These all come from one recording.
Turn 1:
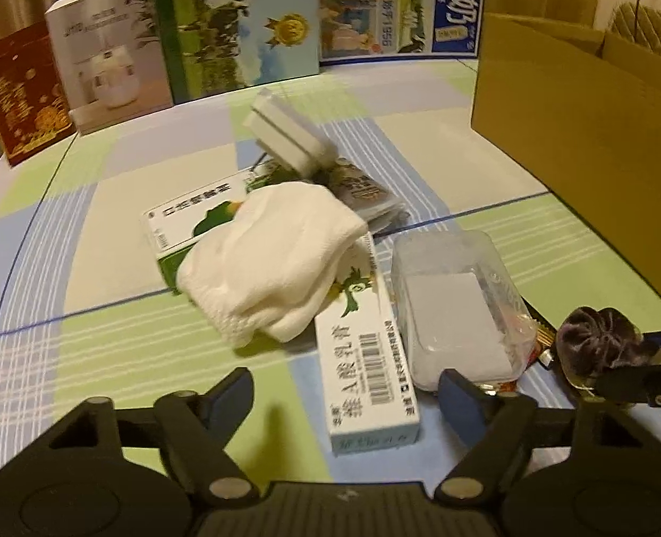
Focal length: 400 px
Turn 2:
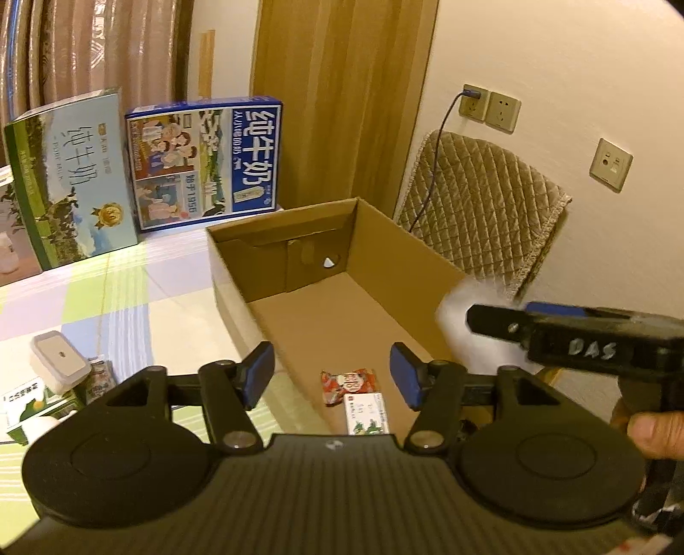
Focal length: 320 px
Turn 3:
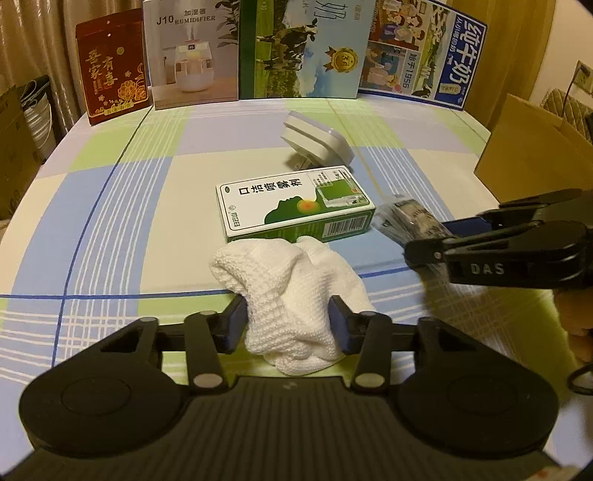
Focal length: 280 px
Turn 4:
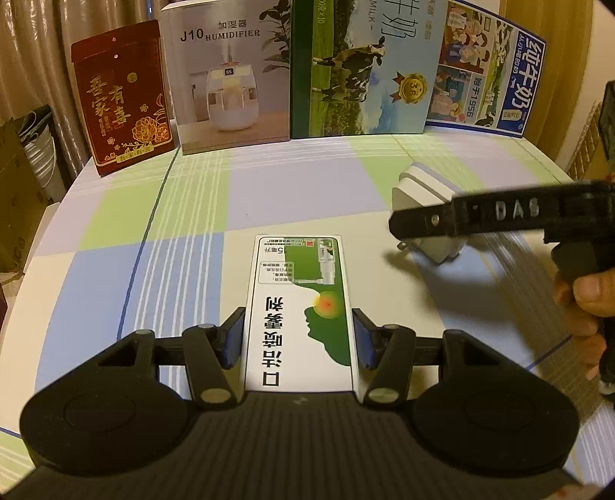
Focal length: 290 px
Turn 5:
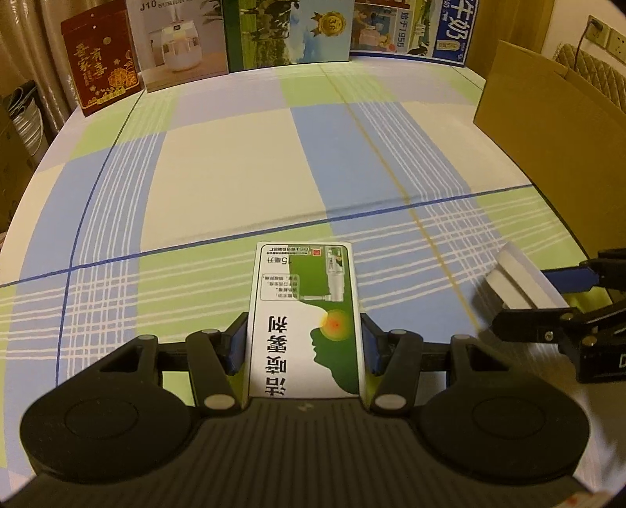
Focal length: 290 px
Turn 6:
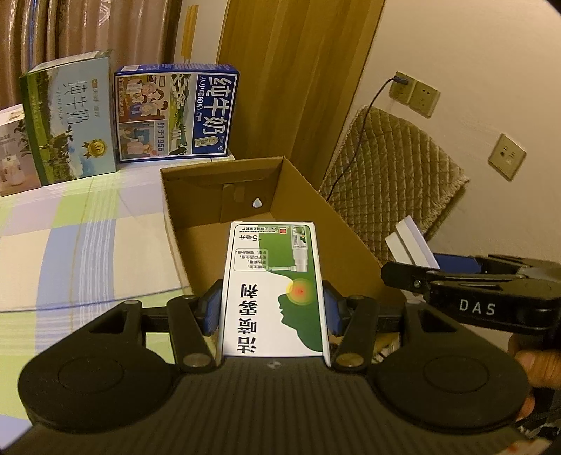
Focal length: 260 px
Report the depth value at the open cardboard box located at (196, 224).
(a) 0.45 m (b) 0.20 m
(a)
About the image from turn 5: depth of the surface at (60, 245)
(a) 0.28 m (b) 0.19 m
(b)
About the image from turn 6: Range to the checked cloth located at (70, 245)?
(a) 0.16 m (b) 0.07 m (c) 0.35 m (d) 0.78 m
(c)
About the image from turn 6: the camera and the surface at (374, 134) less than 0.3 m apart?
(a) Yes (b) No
(b)
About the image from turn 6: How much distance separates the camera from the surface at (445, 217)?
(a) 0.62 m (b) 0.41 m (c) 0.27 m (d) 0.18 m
(a)
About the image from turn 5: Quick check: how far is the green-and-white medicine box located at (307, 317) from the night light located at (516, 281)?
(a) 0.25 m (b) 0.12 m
(b)
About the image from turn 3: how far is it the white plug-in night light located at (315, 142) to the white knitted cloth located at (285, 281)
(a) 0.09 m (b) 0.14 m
(b)
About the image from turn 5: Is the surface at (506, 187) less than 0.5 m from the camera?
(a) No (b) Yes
(b)
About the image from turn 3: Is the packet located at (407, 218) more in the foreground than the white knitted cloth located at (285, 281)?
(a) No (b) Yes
(a)
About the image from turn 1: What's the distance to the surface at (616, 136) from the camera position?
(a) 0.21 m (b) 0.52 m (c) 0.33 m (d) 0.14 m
(a)
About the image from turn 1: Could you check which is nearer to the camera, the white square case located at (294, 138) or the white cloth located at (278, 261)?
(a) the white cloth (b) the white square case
(a)
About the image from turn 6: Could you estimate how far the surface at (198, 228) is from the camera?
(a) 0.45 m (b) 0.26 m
(a)
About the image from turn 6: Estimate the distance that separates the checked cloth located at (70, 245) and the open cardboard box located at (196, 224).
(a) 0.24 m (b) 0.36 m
(a)
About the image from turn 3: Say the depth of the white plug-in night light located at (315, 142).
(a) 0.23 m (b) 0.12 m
(a)
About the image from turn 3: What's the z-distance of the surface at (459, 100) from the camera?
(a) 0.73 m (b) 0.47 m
(b)
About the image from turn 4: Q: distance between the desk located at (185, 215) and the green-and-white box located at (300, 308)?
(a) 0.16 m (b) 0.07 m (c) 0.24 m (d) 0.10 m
(a)
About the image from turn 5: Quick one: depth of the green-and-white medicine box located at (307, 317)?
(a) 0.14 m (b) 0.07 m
(a)
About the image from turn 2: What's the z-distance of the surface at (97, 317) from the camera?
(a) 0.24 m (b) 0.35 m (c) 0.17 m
(b)
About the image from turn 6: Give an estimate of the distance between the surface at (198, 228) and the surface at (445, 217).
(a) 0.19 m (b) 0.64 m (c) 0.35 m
(b)
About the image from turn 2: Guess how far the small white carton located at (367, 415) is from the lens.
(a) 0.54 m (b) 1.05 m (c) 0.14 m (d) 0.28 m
(d)
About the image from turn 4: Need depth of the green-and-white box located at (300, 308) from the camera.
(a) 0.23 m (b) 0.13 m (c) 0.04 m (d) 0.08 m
(b)
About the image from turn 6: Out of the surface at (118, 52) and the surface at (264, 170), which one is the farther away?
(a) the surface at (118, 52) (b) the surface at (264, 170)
(a)
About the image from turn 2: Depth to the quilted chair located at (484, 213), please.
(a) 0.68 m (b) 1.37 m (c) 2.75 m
(a)
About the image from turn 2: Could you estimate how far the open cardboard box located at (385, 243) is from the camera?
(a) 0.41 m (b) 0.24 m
(a)
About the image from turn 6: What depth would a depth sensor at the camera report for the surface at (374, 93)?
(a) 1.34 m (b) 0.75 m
(b)
